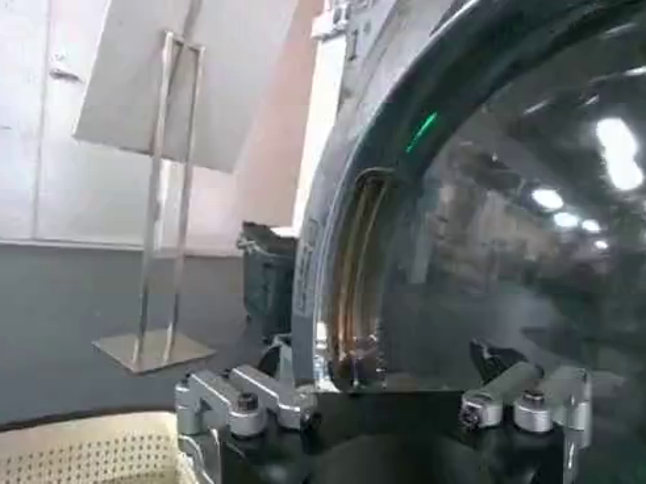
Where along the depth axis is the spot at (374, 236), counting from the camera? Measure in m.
~0.39 m
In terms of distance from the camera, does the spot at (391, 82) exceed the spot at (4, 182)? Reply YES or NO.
NO
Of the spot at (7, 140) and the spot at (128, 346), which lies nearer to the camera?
the spot at (128, 346)
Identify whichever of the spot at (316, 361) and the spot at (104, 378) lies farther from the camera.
the spot at (104, 378)
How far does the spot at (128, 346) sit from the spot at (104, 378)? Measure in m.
~0.24 m
